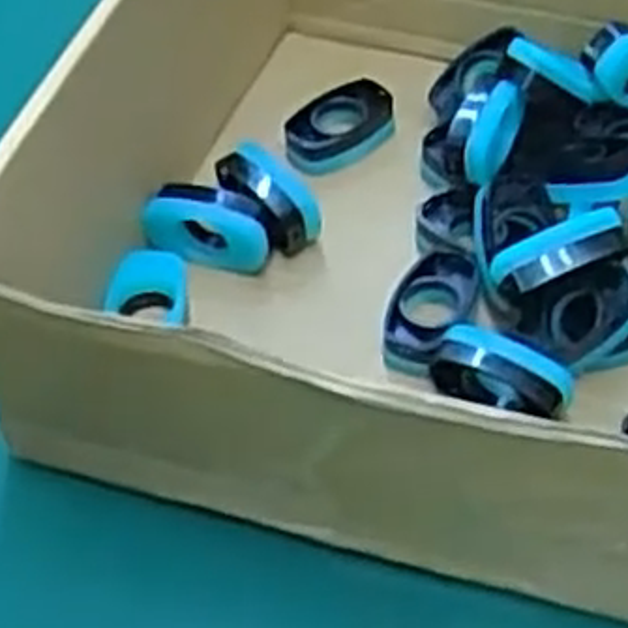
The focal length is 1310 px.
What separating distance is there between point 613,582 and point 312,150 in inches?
6.01

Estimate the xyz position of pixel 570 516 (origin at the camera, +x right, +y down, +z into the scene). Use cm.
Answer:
(4.8, 3.8, 24.3)

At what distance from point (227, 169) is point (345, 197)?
0.115 feet

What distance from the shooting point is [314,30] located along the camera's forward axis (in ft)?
1.310

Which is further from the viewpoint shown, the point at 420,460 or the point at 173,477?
the point at 173,477

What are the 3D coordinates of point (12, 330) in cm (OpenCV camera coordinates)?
(-5.7, 0.3, 25.8)

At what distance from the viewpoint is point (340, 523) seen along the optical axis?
277mm

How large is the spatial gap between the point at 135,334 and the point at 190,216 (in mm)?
91

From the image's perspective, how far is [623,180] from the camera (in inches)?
12.35

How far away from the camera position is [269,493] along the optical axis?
10.96 inches

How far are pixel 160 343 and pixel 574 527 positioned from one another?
3.33 inches

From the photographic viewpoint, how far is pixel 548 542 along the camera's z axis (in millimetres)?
252

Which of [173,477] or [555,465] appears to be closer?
[555,465]

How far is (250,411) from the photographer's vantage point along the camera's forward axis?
0.251 meters

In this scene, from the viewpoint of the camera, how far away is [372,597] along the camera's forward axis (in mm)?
275

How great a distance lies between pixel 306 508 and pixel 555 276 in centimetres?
7.6

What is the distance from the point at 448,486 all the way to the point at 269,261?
10.8 cm

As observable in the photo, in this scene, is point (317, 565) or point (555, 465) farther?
point (317, 565)

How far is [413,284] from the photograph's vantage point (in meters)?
0.323

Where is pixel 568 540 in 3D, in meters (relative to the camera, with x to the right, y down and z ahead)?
(0.049, 0.043, 0.249)

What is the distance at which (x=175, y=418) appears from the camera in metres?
0.265
